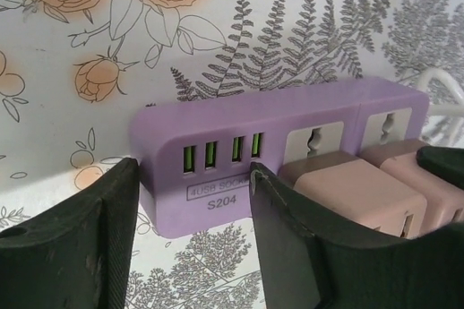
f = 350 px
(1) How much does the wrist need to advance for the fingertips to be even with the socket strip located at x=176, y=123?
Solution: The along-axis distance from the fingertips to the socket strip located at x=176, y=123 works out to 0.8 centimetres.
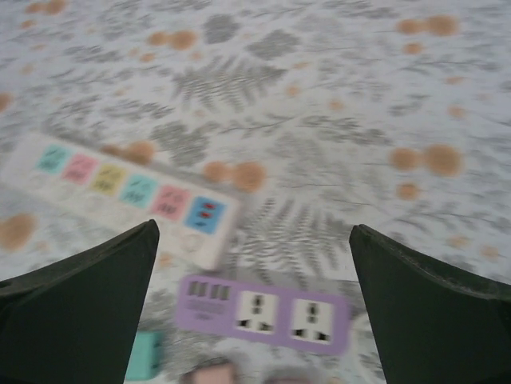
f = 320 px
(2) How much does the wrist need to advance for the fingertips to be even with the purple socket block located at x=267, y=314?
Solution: The along-axis distance from the fingertips to the purple socket block located at x=267, y=314 works out to 1.5 centimetres.
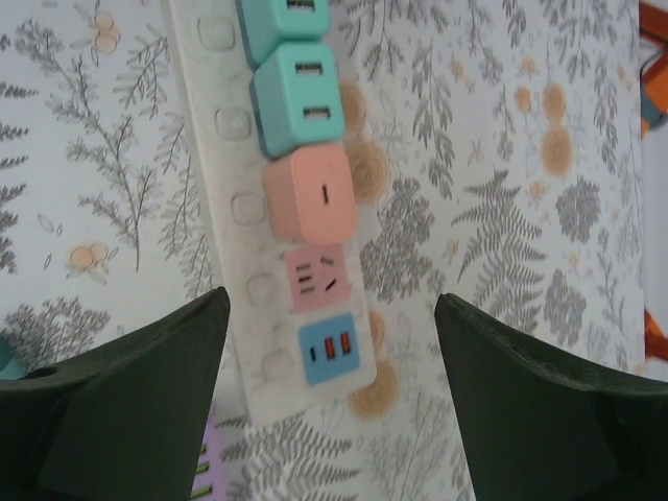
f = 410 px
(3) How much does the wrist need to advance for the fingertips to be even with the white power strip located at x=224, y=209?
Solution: The along-axis distance from the fingertips to the white power strip located at x=224, y=209 works out to 6.2 centimetres.
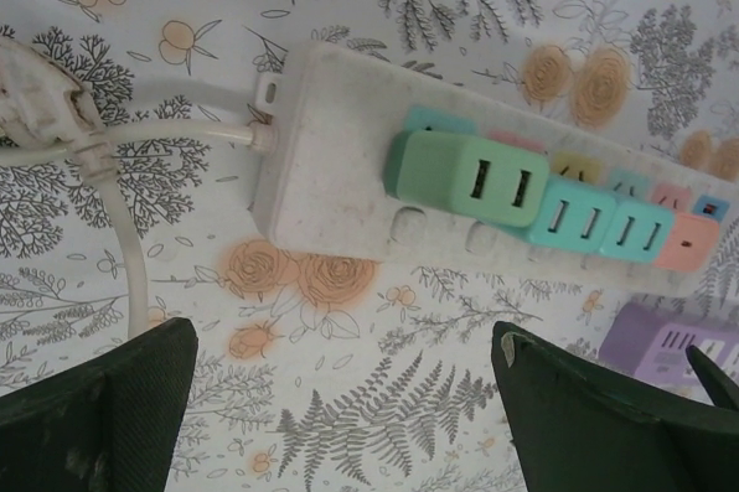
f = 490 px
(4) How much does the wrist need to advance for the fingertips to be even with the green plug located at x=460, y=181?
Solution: The along-axis distance from the fingertips to the green plug located at x=460, y=181 works out to 3.9 centimetres.
